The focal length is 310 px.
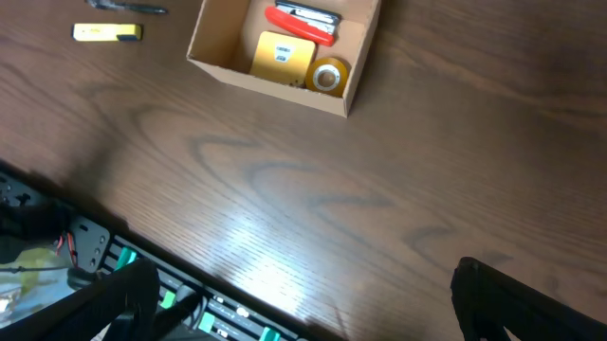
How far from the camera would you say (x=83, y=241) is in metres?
0.450

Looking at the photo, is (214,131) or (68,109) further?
(68,109)

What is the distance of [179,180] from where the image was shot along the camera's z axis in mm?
456

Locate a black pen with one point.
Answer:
(124, 7)

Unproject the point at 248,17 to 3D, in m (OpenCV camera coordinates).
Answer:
(-0.075, -0.221, 0.445)

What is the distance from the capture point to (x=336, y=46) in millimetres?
421

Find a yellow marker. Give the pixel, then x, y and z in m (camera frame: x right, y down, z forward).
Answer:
[107,33], at (-0.296, -0.208, 0.467)

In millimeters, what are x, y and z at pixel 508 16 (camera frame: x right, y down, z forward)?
(267, -196, 390)

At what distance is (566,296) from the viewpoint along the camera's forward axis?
1.219 feet

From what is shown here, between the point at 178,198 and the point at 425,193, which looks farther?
the point at 178,198

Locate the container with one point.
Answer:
[276,80]

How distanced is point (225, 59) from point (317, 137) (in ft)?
0.564

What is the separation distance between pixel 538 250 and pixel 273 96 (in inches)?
15.52

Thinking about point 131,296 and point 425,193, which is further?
point 425,193

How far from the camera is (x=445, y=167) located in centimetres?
39.8

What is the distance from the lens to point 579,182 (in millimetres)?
373

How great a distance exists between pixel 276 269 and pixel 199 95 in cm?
27.6

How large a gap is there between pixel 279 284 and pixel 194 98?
0.297 metres

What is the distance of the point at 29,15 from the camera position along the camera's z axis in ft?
1.659

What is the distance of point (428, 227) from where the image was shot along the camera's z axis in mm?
399
